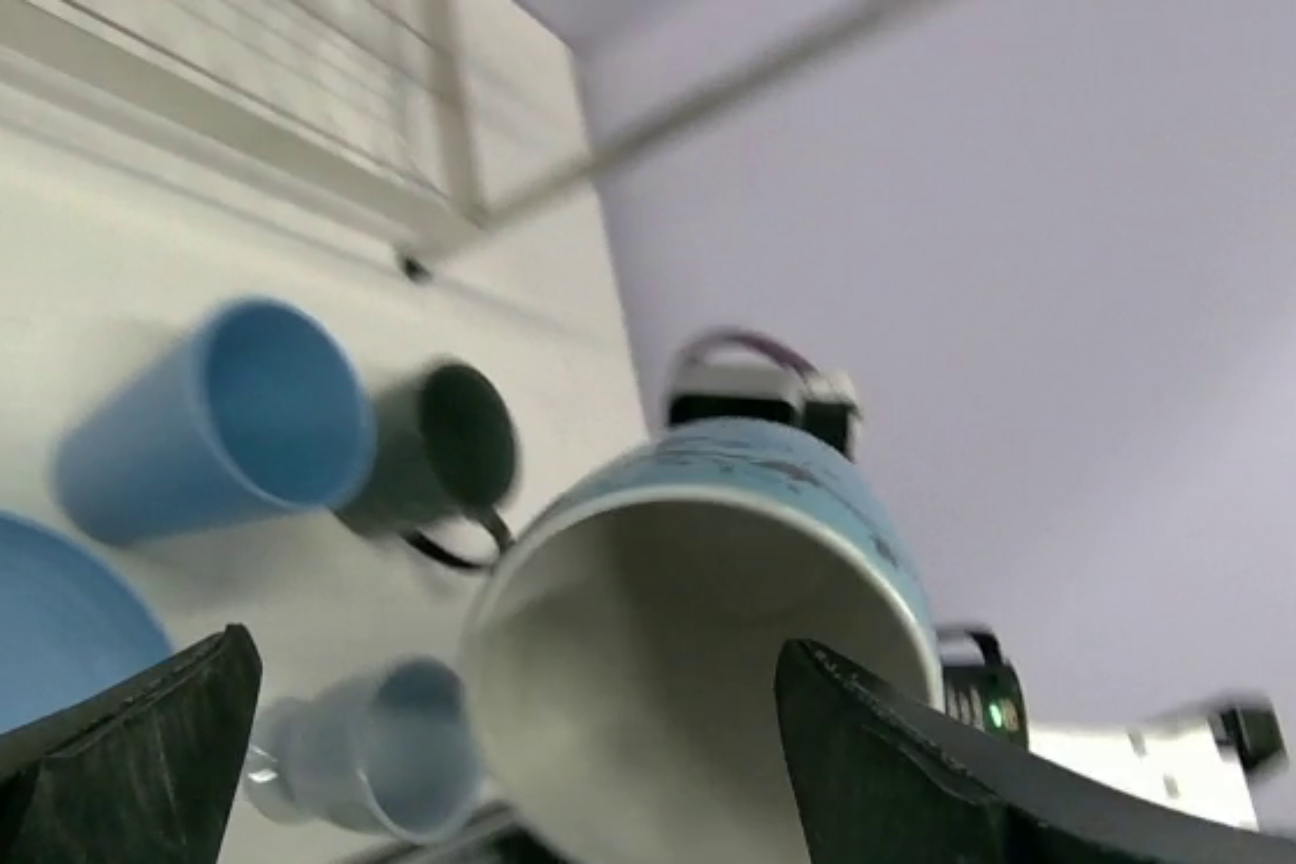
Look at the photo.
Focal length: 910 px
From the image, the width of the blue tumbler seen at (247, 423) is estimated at 7 centimetres.
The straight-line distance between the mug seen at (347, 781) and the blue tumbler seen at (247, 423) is 17 centimetres.
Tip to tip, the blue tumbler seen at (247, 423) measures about 13 centimetres.
